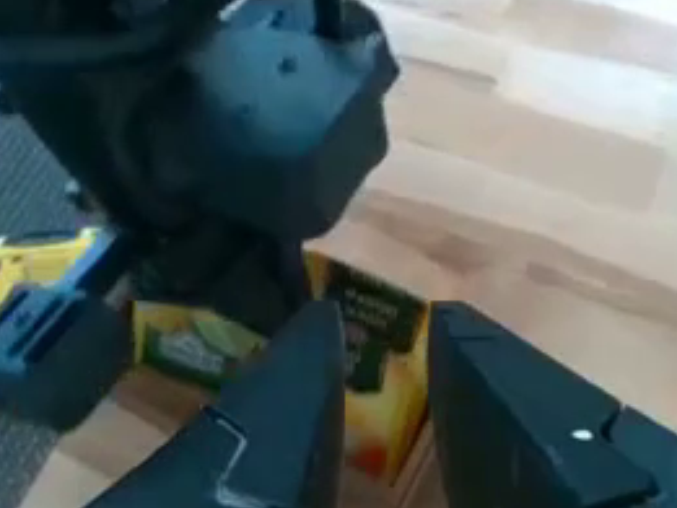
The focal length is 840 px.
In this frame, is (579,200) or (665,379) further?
(579,200)

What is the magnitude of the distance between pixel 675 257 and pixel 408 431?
16.3 centimetres

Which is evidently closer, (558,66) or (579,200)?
(579,200)

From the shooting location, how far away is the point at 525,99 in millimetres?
460

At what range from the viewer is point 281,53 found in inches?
9.10

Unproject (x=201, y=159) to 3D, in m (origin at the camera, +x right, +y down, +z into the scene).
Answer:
(-0.039, -0.027, 0.238)

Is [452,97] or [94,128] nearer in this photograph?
[94,128]

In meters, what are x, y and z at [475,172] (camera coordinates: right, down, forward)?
(0.071, -0.043, 0.439)

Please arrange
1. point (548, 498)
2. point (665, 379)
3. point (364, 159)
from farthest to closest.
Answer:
point (665, 379), point (364, 159), point (548, 498)

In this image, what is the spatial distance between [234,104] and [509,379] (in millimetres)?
159

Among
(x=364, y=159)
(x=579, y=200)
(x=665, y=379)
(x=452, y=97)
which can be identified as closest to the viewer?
(x=364, y=159)

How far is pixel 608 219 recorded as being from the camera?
0.417 m

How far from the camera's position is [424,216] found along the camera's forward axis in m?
0.429

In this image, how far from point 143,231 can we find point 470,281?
0.194 meters

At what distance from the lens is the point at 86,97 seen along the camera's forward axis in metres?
0.225

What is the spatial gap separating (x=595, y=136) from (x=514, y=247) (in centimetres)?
8.0

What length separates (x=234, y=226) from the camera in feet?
0.874

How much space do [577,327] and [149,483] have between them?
0.351 meters

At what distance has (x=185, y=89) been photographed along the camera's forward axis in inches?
9.19

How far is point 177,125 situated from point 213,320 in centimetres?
13.9

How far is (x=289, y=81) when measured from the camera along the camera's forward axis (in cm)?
22.6

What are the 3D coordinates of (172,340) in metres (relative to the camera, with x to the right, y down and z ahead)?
(-0.074, 0.038, 0.377)

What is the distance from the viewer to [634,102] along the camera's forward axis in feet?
1.477
